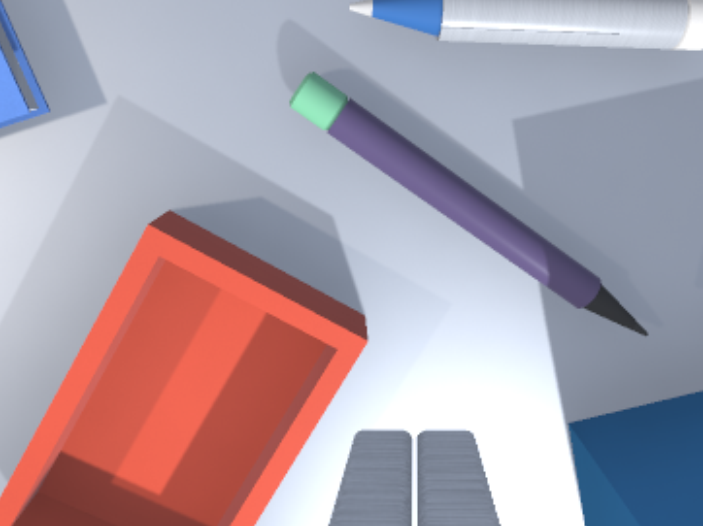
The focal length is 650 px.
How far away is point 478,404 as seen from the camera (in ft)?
0.642

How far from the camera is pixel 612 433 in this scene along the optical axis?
0.187m

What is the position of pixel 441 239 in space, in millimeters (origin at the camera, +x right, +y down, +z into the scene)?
(26, -7, 183)

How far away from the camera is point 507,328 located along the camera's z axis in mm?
190

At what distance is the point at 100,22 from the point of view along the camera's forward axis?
0.167 metres

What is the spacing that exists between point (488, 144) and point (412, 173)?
2.5 centimetres

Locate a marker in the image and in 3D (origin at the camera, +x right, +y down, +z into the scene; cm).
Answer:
[552, 14], at (4.9, -6.1, 15.4)

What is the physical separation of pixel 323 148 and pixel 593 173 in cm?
7.6

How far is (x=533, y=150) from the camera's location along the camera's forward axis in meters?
0.177

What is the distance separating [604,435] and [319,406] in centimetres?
8.5

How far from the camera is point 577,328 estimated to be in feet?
0.624

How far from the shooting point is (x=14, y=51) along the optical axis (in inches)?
6.61

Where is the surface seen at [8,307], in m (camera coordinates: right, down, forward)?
(-0.092, 0.012, 0.186)

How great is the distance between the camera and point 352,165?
0.177 m

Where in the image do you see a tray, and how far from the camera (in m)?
(175, 420), 0.192 m

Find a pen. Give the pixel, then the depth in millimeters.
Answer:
(455, 198), 169 millimeters

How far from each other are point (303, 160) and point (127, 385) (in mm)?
80
